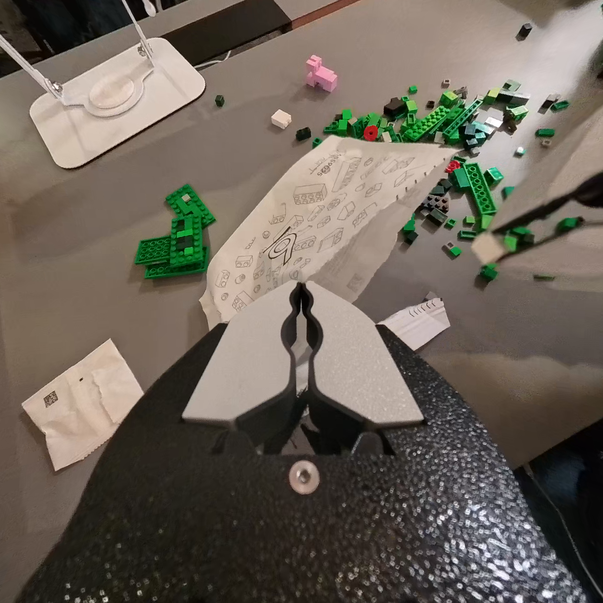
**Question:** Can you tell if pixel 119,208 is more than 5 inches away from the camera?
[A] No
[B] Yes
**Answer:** B

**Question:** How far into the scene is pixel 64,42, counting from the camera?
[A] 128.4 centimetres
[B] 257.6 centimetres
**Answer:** A

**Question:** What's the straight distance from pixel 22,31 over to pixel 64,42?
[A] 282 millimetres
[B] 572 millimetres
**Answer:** B

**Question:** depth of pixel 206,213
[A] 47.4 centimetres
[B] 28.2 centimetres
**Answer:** B

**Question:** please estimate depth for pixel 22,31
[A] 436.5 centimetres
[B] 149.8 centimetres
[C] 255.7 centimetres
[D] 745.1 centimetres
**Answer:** B

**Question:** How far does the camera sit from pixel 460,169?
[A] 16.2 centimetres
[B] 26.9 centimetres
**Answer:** B

